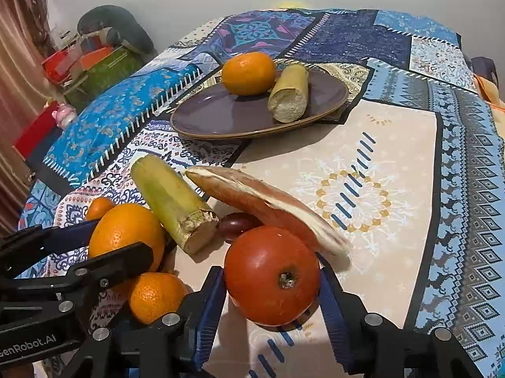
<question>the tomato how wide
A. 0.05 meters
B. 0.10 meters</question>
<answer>A. 0.05 meters</answer>
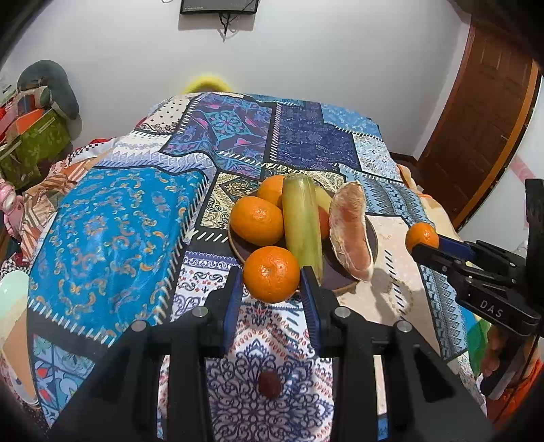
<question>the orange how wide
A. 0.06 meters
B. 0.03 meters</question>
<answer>B. 0.03 meters</answer>
